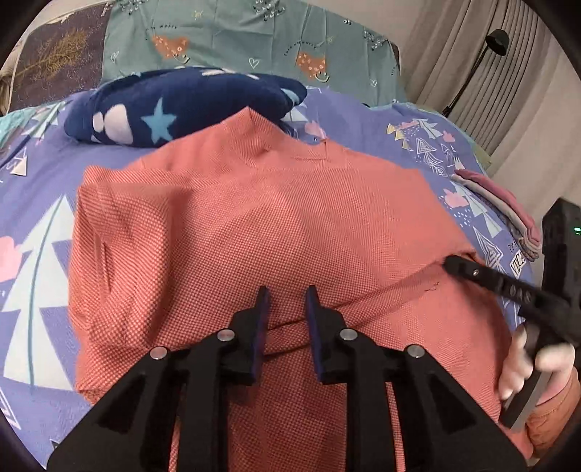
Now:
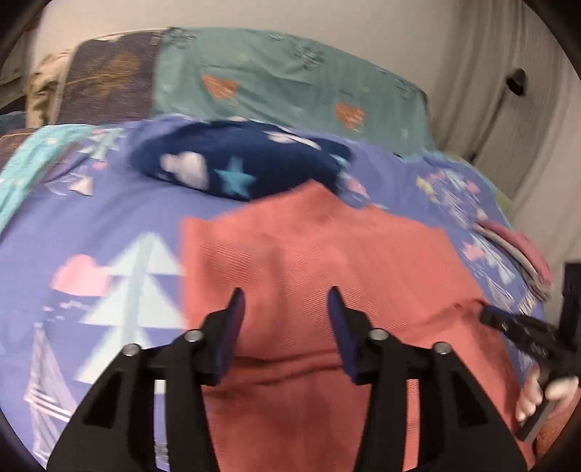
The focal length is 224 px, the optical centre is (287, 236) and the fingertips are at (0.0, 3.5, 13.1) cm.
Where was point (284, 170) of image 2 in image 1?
[214, 104]
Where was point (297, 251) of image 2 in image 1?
[220, 193]
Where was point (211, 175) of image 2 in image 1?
[133, 124]
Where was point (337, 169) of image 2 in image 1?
[284, 101]
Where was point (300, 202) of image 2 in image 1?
[227, 132]
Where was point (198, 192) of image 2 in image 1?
[125, 147]
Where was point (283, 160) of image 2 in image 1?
[213, 91]
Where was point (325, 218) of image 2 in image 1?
[260, 151]
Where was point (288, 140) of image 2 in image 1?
[222, 72]
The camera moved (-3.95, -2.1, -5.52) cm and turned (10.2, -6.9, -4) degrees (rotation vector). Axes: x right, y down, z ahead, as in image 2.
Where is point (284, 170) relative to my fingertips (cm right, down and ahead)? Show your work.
Same point in image 1: (214, 104)
Lens distortion: too large to triangulate
Estimated depth ≈ 27.2 cm
Right of the camera ≈ -0.5 cm
Down from the camera ≈ -8.2 cm
Offset = (right, down, depth) − fingertips = (-0.5, -8.2, 27.2) − (0.0, 3.5, 13.1) = (-0.5, -11.7, 14.1) cm
Between the fingers? no
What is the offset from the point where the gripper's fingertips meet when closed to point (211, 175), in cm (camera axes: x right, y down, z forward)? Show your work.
Same point in image 1: (133, 124)
Lens distortion: too large to triangulate
Estimated depth ≈ 29.7 cm
Right of the camera ≈ -10.9 cm
Down from the camera ≈ -8.6 cm
Offset = (right, down, depth) − fingertips = (-10.9, -8.6, 29.7) − (0.0, 3.5, 13.1) = (-10.9, -12.1, 16.6) cm
Between the fingers? no
